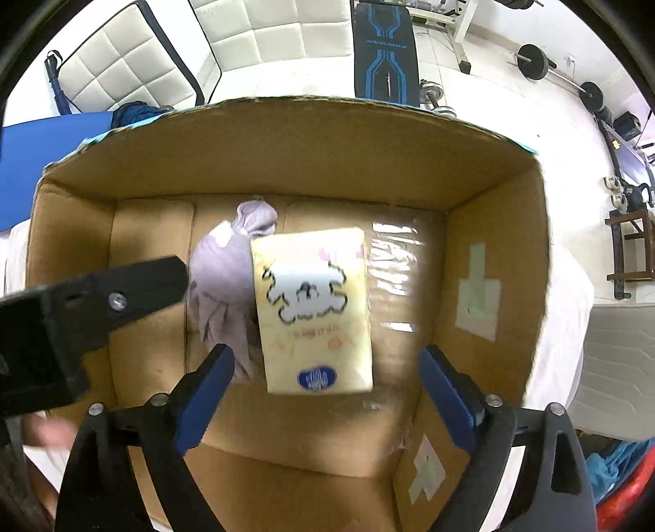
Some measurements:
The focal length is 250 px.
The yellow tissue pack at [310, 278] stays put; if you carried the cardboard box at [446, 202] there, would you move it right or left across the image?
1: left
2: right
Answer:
1
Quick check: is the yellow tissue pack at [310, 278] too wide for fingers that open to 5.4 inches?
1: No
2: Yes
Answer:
1
